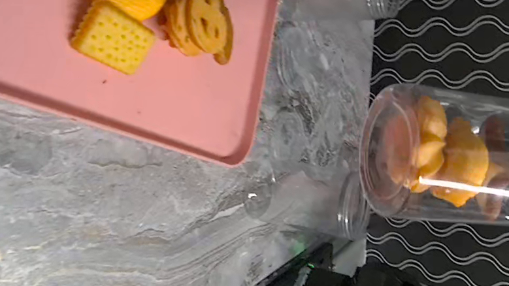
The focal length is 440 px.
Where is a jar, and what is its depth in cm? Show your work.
Location: (463, 157)
Opposite edges: (488, 223), (502, 98)
Apparent size = √((502 − 488)² + (223 − 98)²) = 126 px
Actual size ≈ 6.6 cm
Distance from the camera = focal length × actual size / apparent size = 440 × 6.6 / 126 = 23.0 cm
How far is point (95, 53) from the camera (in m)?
0.265
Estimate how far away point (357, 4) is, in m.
0.437
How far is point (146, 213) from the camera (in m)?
0.332
